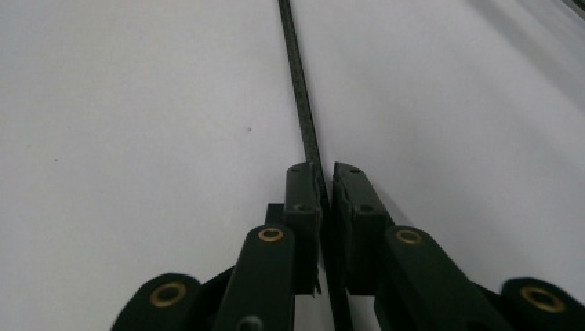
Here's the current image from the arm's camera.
the spot at x=149, y=231 further than 70 mm from cam
(Y/N) Y
What distance separates the spot at x=533, y=229 from the camera? 103 mm
camera to the spot at x=461, y=18 distance pls 124 mm
Distance from the spot at x=534, y=265 to the spot at x=533, y=229? 12 mm
How far does the camera sit from the spot at x=15, y=82? 126 mm
Give me the direct distance from the spot at x=149, y=231 to the spot at x=461, y=18. 149 mm
How far does the camera sit from the spot at x=534, y=265? 99 mm
How far would I have to move to get from the spot at x=231, y=211 to the spot at x=15, y=82 in a straight line? 109 mm
